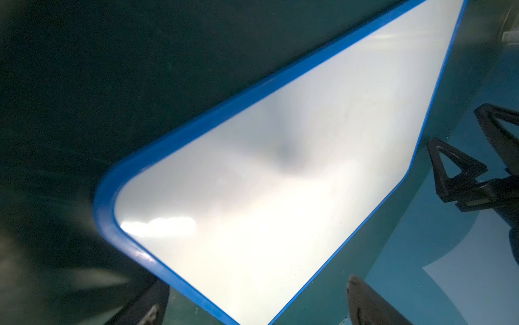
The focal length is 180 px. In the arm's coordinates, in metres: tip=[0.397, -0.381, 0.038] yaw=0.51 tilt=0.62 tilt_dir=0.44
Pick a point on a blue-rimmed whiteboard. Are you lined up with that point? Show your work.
Blue-rimmed whiteboard: at (235, 205)
Where the gripper would land if lowered straight down: (235, 242)
Gap right in the picture ~ 0.002 m
Gap up in the picture ~ 0.025 m
Picture right, in the arm's axes = (cos(yaw), sin(yaw)) = (cos(0.51), sin(0.51)) = (0.873, 0.488)
Picture up, in the arm's axes = (-sin(yaw), cos(yaw)) = (-0.488, 0.873)
Move = gap right * picture right + gap up * picture up = 0.002 * (0.873, 0.488) + 0.025 * (-0.488, 0.873) = (-0.010, 0.023) m
New position = tip + move = (0.397, -0.381) + (-0.010, 0.023) = (0.387, -0.358) m
Distance to move = sqrt((-0.010)**2 + 0.023**2) = 0.025 m
Lined up (within 0.02 m)? 0.025 >= 0.02, so no
